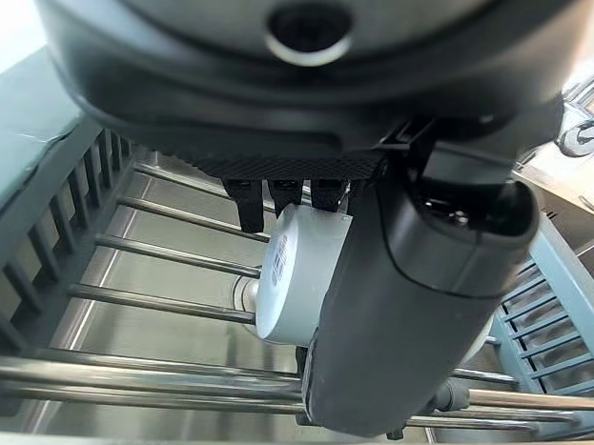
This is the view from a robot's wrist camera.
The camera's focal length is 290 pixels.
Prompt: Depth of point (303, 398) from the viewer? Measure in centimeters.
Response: 9.8 cm

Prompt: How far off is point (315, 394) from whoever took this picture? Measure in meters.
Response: 0.090 m

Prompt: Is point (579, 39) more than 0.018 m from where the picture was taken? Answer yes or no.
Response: yes

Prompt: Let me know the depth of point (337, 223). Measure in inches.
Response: 5.4 in

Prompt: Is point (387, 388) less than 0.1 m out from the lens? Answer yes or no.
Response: yes

